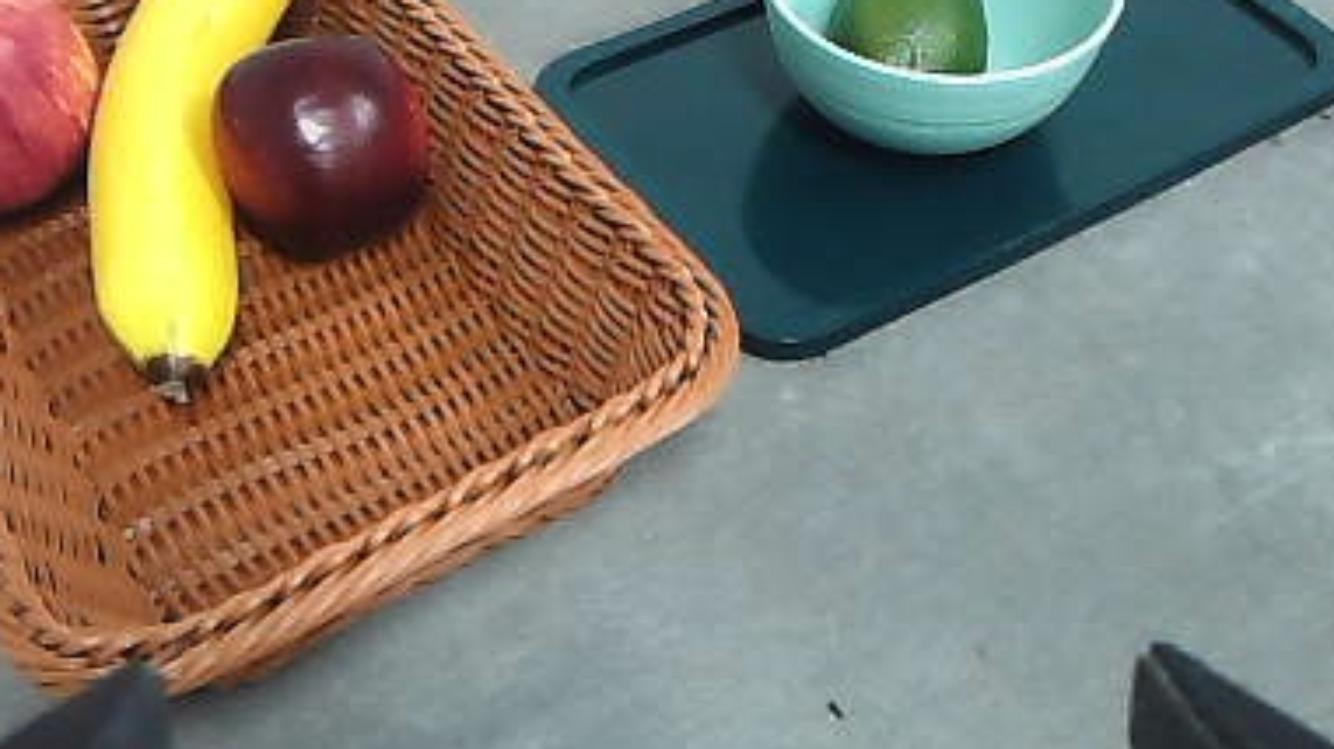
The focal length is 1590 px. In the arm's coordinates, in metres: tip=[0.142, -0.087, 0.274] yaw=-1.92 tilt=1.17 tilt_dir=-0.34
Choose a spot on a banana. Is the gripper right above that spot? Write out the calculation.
Banana: at (159, 201)
Where the gripper would land: below the picture
Gap right in the picture ≈ -0.153 m
Gap up in the picture ≈ 0.295 m
Picture right, in the arm's axes = (cos(yaw), sin(yaw)) = (cos(-1.92), sin(-1.92)) = (-0.342, -0.940)
Picture up, in the arm's axes = (-sin(yaw), cos(yaw)) = (0.940, -0.342)
Move = gap right * picture right + gap up * picture up = -0.153 * (-0.342, -0.940) + 0.295 * (0.940, -0.342) = (0.330, 0.043) m
New position = tip + move = (0.142, -0.087) + (0.330, 0.043) = (0.472, -0.044) m
Distance to move = sqrt(0.330^2 + 0.043^2) = 0.333 m
Lined up (within 0.02 m)? 0.333 >= 0.02, so no
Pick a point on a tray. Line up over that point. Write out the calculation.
Tray: at (828, 236)
Where the gripper would land: below the picture
Gap right in the picture ≈ 0.048 m
Gap up in the picture ≈ 0.329 m
Picture right, in the arm's axes = (cos(yaw), sin(yaw)) = (cos(-1.92), sin(-1.92)) = (-0.342, -0.940)
Picture up, in the arm's axes = (-sin(yaw), cos(yaw)) = (0.940, -0.342)
Move = gap right * picture right + gap up * picture up = 0.048 * (-0.342, -0.940) + 0.329 * (0.940, -0.342) = (0.293, -0.158) m
New position = tip + move = (0.142, -0.087) + (0.293, -0.158) = (0.435, -0.245) m
Distance to move = sqrt(0.293^2 + (-0.158)^2) = 0.333 m
Already lined up (within 0.02 m)? 0.333 >= 0.02, so no
